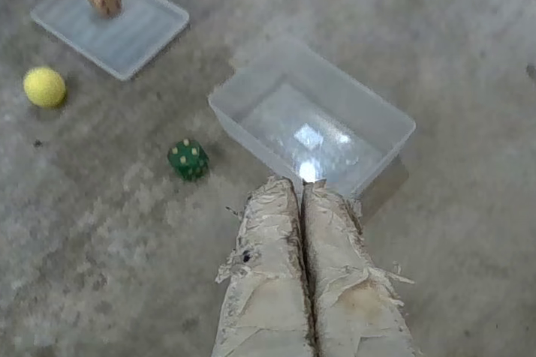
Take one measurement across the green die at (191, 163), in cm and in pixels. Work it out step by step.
Real span ~ 6.1 cm
Endpoints: (177, 143), (200, 176)
Span in pixels = sqrt((200 - 177)**2 + (176 - 143)**2) = 40 px
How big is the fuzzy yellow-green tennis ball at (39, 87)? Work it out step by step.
Real span ~ 6.8 cm
Endpoints: (23, 87), (65, 87)
Span in pixels = 65 - 23 = 42 px
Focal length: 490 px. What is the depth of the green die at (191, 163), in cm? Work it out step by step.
Distance from the camera = focal length * real span / span in pixels = 490 * 6.1 / 40 = 74.7 cm
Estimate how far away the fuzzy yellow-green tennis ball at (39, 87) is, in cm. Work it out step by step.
Distance from the camera = focal length * real span / span in pixels = 490 * 6.8 / 42 = 79.3 cm
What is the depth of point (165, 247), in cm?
73.8
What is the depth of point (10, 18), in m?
0.94
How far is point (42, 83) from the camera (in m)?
0.81
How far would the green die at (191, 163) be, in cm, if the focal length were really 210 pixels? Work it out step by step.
Distance from the camera = focal length * real span / span in pixels = 210 * 6.1 / 40 = 32.0 cm
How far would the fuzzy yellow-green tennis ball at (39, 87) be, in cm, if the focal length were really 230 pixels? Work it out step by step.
Distance from the camera = focal length * real span / span in pixels = 230 * 6.8 / 42 = 37.2 cm
